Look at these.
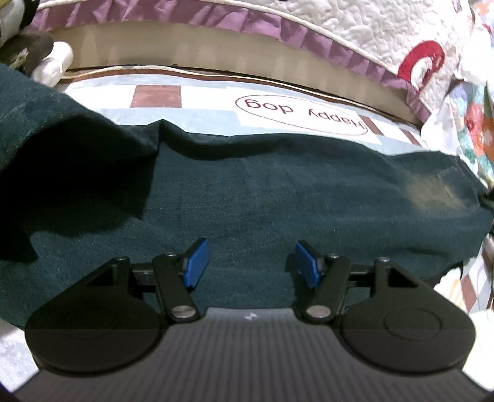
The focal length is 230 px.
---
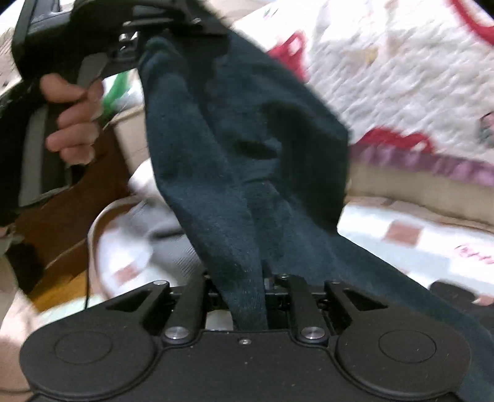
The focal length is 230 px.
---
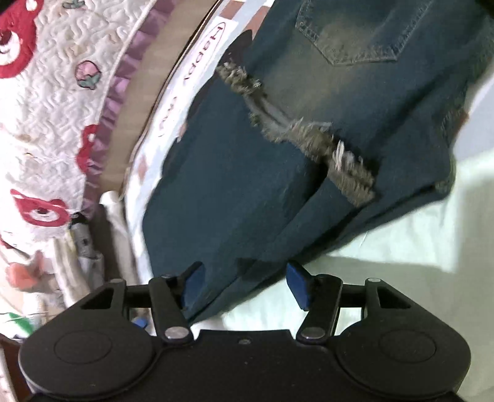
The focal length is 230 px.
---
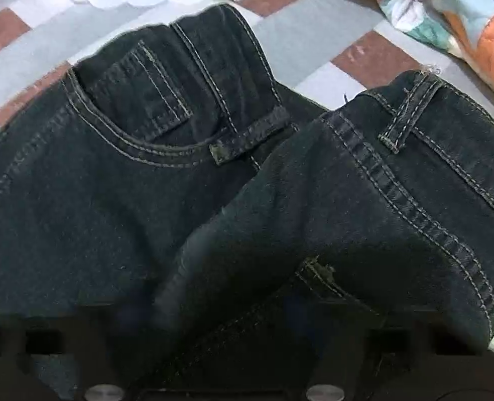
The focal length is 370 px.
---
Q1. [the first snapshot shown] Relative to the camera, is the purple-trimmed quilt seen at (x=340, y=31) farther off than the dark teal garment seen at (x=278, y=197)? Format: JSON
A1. {"result": true}

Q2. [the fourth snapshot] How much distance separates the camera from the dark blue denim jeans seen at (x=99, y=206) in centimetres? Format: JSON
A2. {"result_cm": 17.3}

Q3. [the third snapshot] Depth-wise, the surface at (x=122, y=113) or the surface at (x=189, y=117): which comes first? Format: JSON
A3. {"result": "surface at (x=189, y=117)"}

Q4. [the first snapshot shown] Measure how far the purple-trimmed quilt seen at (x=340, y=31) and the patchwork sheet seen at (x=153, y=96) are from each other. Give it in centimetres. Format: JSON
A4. {"result_cm": 37.1}

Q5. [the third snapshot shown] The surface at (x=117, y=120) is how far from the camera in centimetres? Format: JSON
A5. {"result_cm": 49.6}

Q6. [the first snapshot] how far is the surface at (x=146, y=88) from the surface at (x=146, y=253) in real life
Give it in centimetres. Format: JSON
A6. {"result_cm": 26.5}

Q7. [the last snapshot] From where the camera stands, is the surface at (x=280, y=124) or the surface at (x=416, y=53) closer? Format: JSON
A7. {"result": "surface at (x=280, y=124)"}

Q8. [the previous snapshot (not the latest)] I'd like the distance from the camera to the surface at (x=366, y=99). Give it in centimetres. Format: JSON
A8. {"result_cm": 13.1}

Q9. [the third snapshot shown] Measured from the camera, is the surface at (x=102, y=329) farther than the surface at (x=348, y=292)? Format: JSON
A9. {"result": false}

